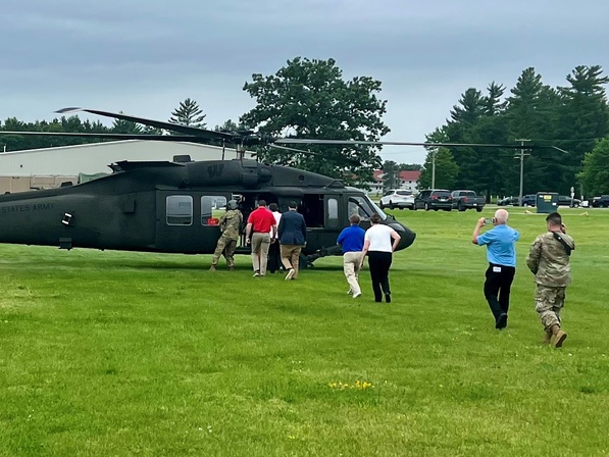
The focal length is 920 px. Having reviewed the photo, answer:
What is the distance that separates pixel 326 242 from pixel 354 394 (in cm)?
1318

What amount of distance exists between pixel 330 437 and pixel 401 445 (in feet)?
1.76

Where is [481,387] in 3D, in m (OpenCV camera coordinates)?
(1.66, 1.48, 8.84)

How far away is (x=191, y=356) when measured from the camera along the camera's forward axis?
10.1 m

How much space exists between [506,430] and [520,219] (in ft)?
161

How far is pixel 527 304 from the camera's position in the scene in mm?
16051

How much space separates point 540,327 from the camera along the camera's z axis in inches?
514

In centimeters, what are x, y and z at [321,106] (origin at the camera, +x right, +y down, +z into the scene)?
(129, -912, 6849)

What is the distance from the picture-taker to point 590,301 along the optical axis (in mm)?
17058

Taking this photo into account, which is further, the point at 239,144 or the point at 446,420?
the point at 239,144

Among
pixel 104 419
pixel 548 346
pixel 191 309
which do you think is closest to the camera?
pixel 104 419

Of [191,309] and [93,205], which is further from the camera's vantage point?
[93,205]

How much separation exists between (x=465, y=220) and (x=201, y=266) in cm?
3397

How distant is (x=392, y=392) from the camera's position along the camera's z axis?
336 inches

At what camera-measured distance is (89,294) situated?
15.8 metres

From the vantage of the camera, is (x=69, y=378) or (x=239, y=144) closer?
(x=69, y=378)

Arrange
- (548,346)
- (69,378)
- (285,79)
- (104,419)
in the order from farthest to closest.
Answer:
(285,79) → (548,346) → (69,378) → (104,419)

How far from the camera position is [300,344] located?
436 inches

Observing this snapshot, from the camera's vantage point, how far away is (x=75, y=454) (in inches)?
251

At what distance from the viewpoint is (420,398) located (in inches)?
328

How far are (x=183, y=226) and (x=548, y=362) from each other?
12.4 m

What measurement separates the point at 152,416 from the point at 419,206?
6778 centimetres

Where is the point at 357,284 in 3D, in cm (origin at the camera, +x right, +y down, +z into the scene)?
(93, 97, 1637)
